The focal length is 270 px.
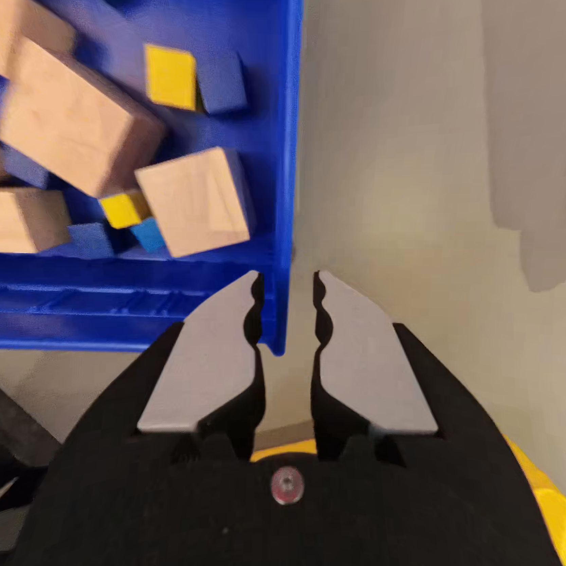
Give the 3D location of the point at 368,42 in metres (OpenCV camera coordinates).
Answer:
(0.052, -0.144, 0.172)

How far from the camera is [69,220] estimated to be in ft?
0.696

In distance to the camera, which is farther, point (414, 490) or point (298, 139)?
point (298, 139)

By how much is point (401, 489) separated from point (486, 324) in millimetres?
256

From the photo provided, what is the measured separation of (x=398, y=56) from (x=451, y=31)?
0.032 meters

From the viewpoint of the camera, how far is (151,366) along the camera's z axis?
3.03 inches

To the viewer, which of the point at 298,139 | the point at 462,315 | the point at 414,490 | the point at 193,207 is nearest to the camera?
the point at 414,490

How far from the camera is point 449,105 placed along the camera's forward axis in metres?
0.182

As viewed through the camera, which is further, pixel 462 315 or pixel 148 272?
pixel 462 315

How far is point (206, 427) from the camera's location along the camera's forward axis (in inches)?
2.44

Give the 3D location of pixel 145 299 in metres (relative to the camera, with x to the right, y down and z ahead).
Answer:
(-0.087, 0.011, 0.175)

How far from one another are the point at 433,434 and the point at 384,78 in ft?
0.669

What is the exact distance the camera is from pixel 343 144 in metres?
0.193

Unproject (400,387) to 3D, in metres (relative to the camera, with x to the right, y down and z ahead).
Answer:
(0.031, 0.028, 0.070)

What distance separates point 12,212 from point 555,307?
415 mm

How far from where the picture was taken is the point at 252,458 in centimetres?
31.6

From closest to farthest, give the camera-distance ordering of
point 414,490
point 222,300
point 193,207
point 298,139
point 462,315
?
point 414,490 → point 222,300 → point 193,207 → point 298,139 → point 462,315

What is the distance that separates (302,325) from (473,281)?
0.151 metres

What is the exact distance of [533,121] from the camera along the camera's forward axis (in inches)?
7.17

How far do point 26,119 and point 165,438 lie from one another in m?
0.177

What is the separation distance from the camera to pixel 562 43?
0.548ft

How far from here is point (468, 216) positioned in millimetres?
207

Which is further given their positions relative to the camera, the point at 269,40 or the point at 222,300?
the point at 269,40
